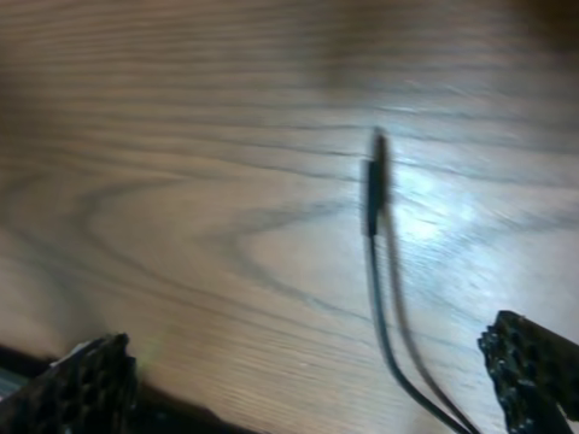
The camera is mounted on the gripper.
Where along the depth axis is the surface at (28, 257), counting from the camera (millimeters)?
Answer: From where the picture was taken, the surface at (28, 257) is about 299 millimeters away.
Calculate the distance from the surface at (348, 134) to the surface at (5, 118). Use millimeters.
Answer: In the real scene, the surface at (348, 134) and the surface at (5, 118) are separated by 213 millimeters, point to point.
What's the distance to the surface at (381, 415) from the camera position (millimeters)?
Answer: In this image, the depth of the surface at (381, 415) is roughly 214 millimeters.
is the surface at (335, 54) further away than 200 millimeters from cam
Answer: no
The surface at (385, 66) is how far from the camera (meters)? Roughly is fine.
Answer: Along the camera's viewing axis, the surface at (385, 66) is 0.13 meters out.
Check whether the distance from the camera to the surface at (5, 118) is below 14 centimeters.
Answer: no
